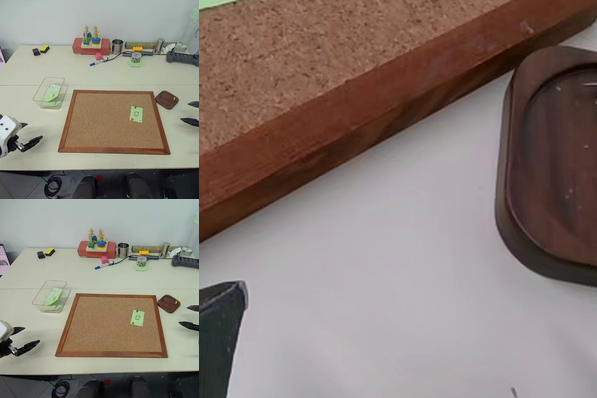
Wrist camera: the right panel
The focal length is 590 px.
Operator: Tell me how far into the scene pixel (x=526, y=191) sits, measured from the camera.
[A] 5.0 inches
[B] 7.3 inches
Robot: B
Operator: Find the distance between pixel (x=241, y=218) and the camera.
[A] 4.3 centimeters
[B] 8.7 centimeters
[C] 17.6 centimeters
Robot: C
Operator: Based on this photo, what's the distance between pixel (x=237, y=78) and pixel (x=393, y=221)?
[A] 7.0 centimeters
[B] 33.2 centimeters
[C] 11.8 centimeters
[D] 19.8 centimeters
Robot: A
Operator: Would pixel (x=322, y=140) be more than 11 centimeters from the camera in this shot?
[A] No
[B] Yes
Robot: B
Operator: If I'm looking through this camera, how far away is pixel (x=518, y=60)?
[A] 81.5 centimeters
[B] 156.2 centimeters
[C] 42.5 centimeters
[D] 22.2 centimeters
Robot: D
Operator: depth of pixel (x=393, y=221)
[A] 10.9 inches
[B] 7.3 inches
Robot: B
